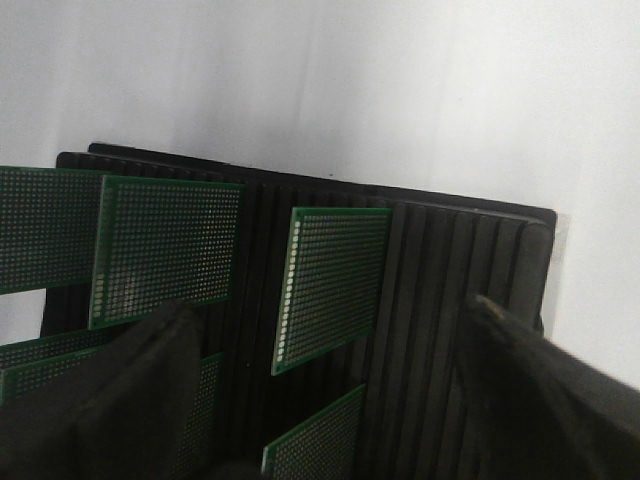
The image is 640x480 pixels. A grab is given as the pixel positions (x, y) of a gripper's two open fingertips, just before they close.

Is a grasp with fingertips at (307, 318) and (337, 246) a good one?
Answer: No

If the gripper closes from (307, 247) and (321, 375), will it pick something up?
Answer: No

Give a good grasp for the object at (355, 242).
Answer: [[296, 375], [349, 186]]

